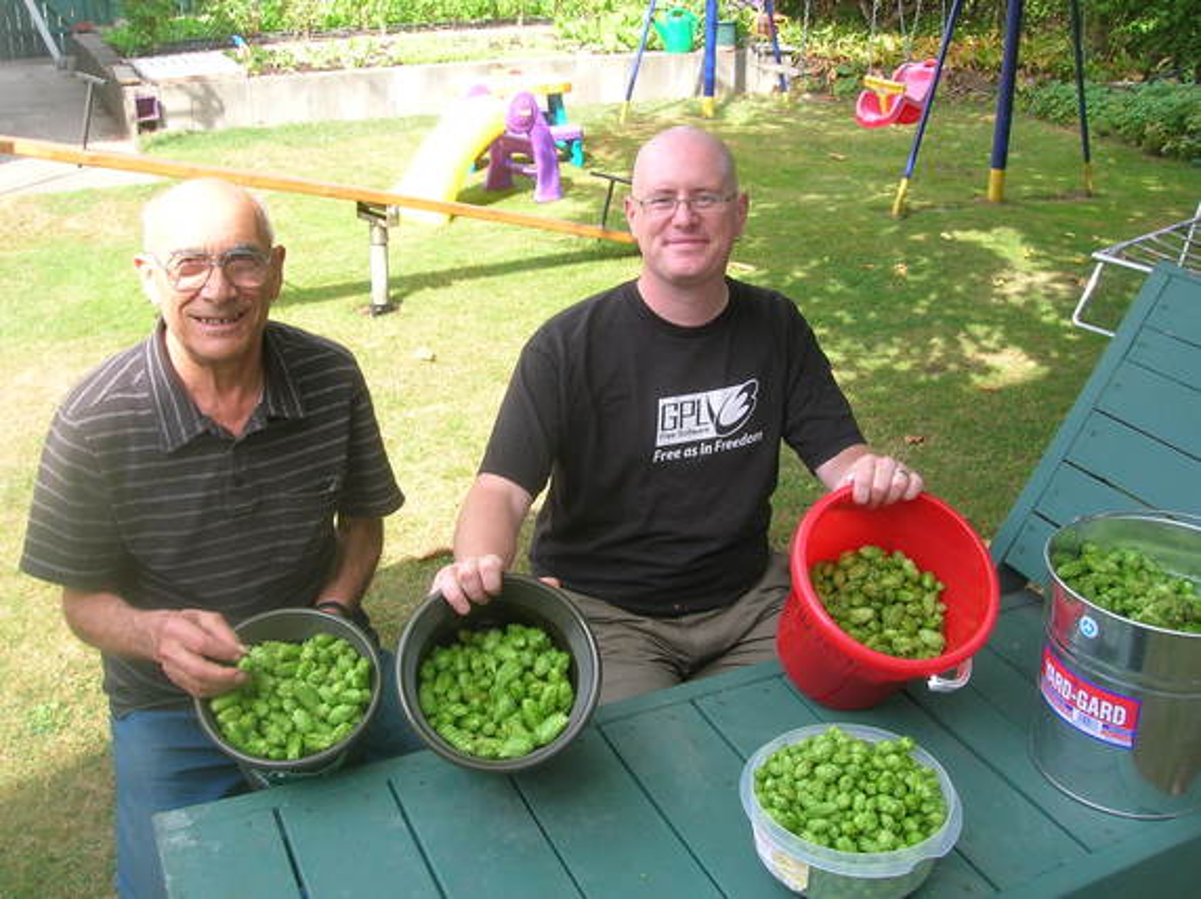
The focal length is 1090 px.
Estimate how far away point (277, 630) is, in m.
1.896
